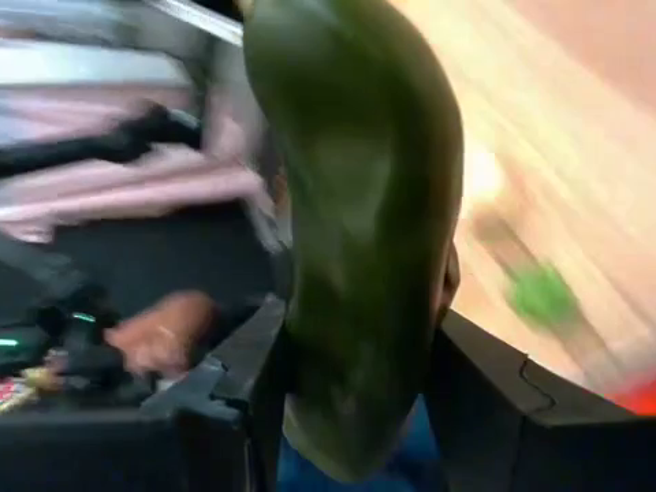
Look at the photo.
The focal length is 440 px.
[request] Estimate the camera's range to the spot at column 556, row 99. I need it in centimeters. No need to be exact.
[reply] 24 cm.
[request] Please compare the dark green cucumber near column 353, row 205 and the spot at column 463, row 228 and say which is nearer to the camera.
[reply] The dark green cucumber near column 353, row 205.
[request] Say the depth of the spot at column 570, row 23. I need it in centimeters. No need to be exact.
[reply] 23 cm.
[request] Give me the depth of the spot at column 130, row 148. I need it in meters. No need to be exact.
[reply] 0.78 m.
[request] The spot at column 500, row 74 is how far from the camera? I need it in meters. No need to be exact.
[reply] 0.27 m.
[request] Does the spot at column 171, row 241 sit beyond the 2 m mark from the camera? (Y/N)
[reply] Y.
